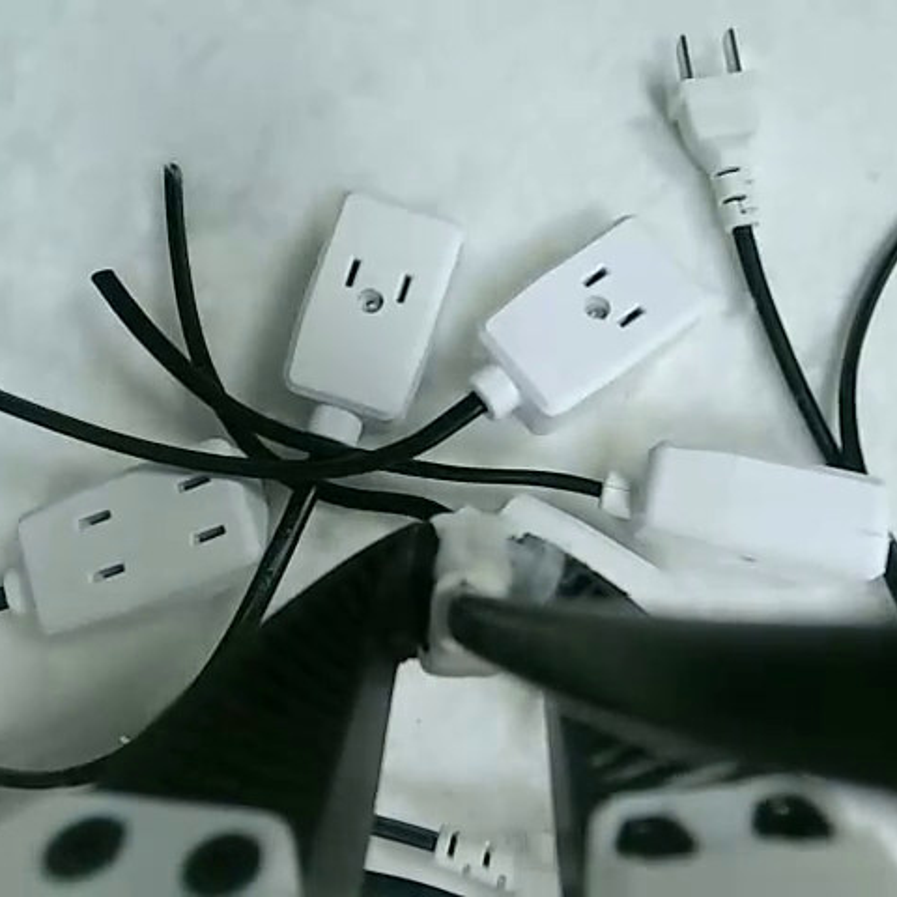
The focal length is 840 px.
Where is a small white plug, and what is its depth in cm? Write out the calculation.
Location: (714, 111)
Edges: (680, 134), (755, 129)
Span in the image = sqrt((755 - 680)^2 + (134 - 129)^2) = 75 px
Physical span ≈ 1.8 cm
Depth = focal length * physical span / span in the image = 840 * 1.8 / 75 = 20.2 cm
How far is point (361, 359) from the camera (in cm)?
18.5
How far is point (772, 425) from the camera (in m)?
0.201
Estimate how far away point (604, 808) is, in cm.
7.8
